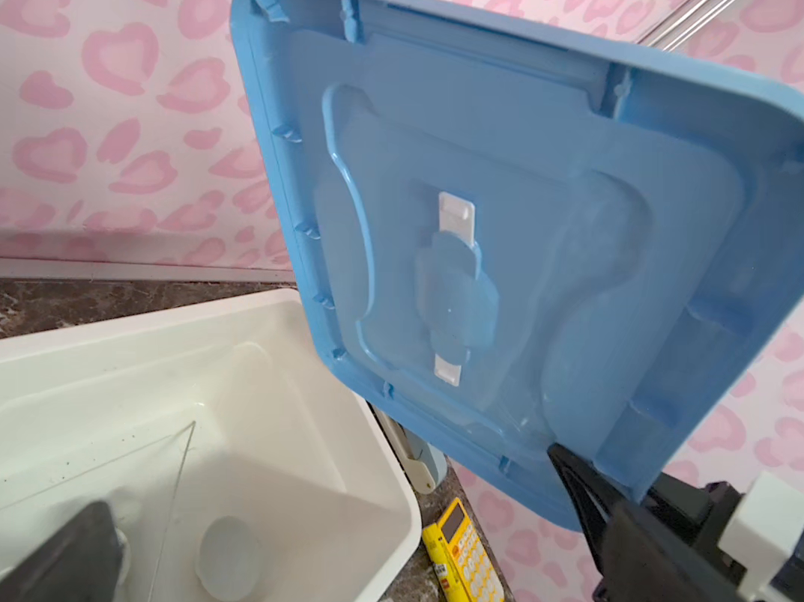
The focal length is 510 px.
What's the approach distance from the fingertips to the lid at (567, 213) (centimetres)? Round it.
14 cm

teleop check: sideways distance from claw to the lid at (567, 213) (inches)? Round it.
right by 4 in

